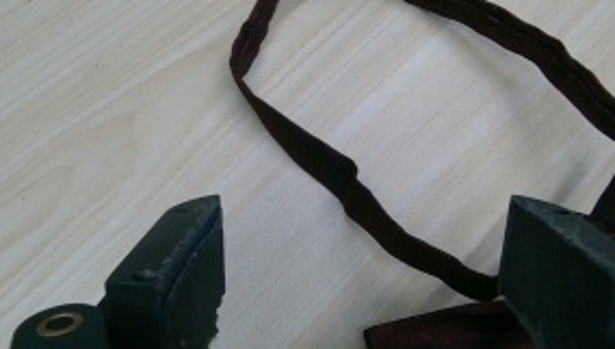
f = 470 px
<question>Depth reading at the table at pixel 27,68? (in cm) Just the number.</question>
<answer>20.5</answer>
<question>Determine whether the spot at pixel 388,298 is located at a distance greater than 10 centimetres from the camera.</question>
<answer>Yep.</answer>
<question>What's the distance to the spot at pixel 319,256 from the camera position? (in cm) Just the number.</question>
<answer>15.4</answer>
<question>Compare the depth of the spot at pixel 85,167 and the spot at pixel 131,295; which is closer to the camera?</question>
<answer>spot at pixel 131,295</answer>
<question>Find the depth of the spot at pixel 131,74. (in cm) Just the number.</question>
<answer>19.8</answer>
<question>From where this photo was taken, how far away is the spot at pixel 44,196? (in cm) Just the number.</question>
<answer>17.4</answer>
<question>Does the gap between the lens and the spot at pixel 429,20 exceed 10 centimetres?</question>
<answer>Yep.</answer>
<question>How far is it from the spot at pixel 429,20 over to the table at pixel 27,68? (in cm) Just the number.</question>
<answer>17.3</answer>
